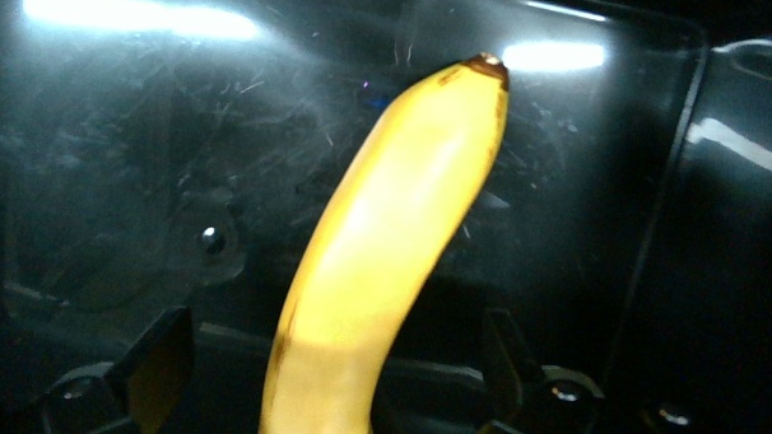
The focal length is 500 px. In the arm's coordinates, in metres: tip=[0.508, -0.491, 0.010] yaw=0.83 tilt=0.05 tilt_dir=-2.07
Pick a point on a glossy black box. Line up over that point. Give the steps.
Glossy black box: at (148, 161)
Going straight down, the gripper lands at: (337, 338)
Error right in the picture ≈ -0.068 m
Error up in the picture ≈ 0.058 m
Picture right, in the arm's axes = (cos(yaw), sin(yaw)) = (cos(0.83), sin(0.83)) = (0.675, 0.738)
Picture up, in the arm's axes = (-sin(yaw), cos(yaw)) = (-0.738, 0.675)
Move = error right × picture right + error up × picture up = -0.068 × (0.675, 0.738) + 0.058 × (-0.738, 0.675) = (-0.089, -0.011) m
New position = tip + move = (0.508, -0.491) + (-0.089, -0.011) = (0.419, -0.502) m
Length of the move = √((-0.089)² + (-0.011)²) = 0.090 m
Already lined up (within 0.02 m)? 0.090 ≥ 0.02, so no
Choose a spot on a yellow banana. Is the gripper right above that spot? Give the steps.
Yellow banana: at (390, 247)
Going straight down, the gripper lands at: (337, 338)
Error right in the picture ≈ 0.019 m
Error up in the picture ≈ 0.039 m
Picture right, in the arm's axes = (cos(yaw), sin(yaw)) = (cos(0.83), sin(0.83)) = (0.675, 0.738)
Picture up, in the arm's axes = (-sin(yaw), cos(yaw)) = (-0.738, 0.675)
Move = error right × picture right + error up × picture up = 0.019 × (0.675, 0.738) + 0.039 × (-0.738, 0.675) = (-0.016, 0.040) m
New position = tip + move = (0.508, -0.491) + (-0.016, 0.040) = (0.492, -0.451) m
Length of the move = √((-0.016)² + 0.040²) = 0.043 m
Lined up (within 0.02 m)? 0.043 ≥ 0.02, so no
